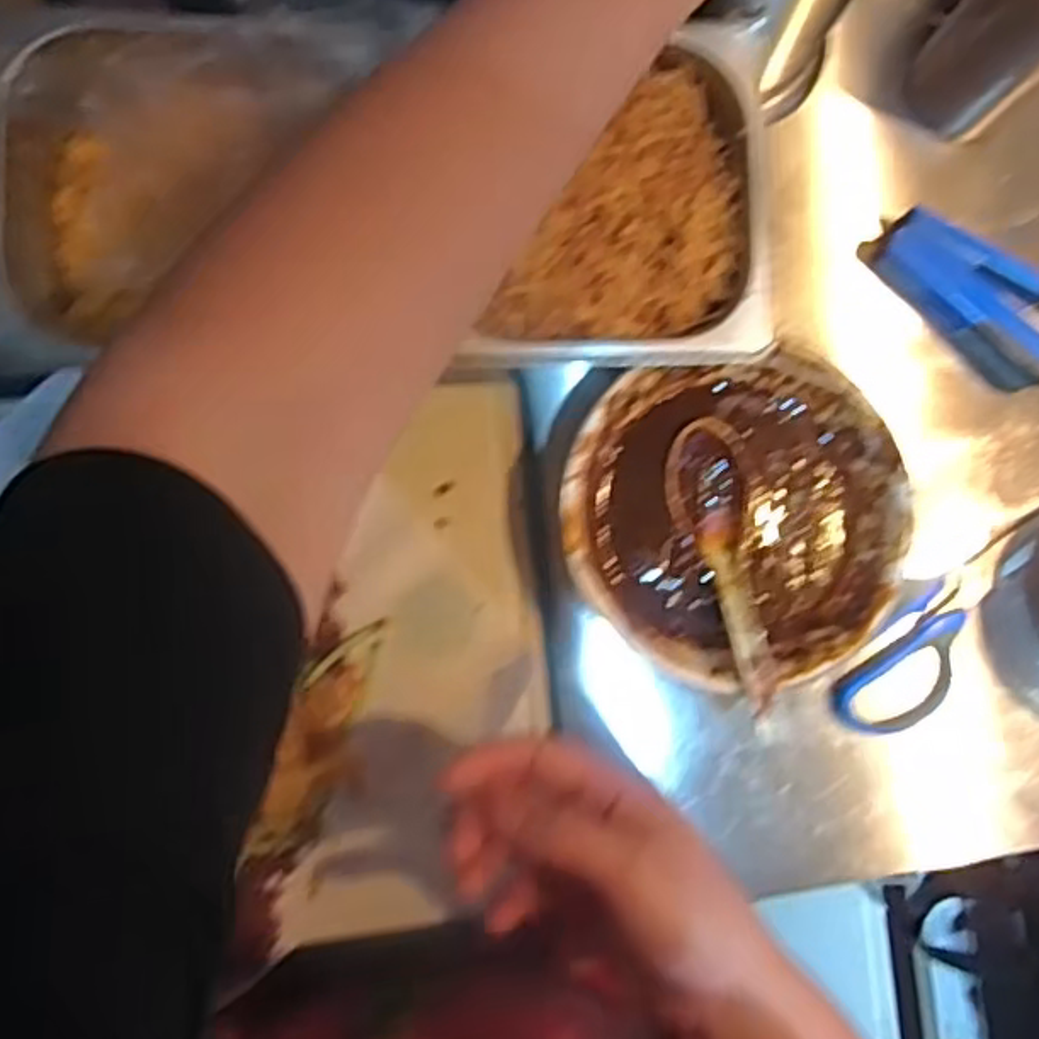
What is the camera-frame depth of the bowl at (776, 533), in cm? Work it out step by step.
Opposite edges: (560, 520), (914, 520)
Real size across the view ≈ 18.4 cm
Size in the image = 914 − 560 = 354 px
Focal length ≈ 980 px
Depth = focal length × real size ÷ size in the image = 980 × 18.4 ÷ 354 = 50.9 cm
